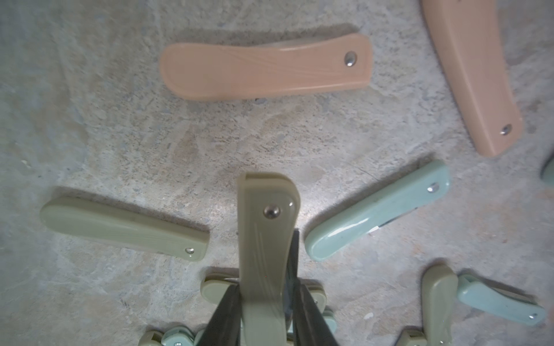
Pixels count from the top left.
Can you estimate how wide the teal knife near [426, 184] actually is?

21 mm

